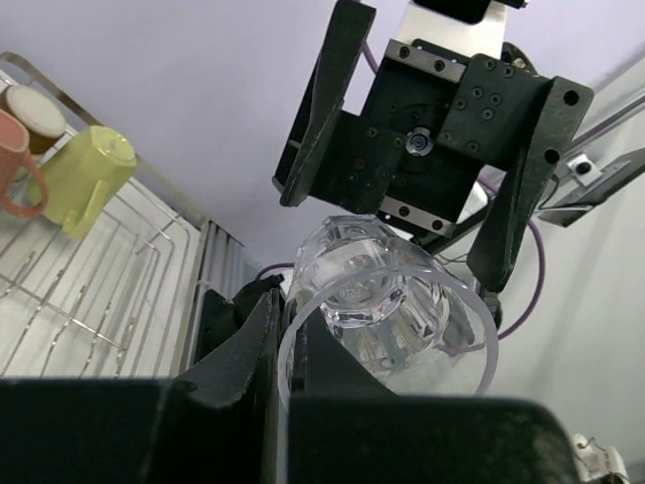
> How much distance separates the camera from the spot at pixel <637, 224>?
107.7 centimeters.
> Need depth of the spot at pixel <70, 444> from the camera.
Looks like 3.0 centimeters.
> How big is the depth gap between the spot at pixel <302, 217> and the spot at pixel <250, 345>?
Something like 79.4 centimeters.
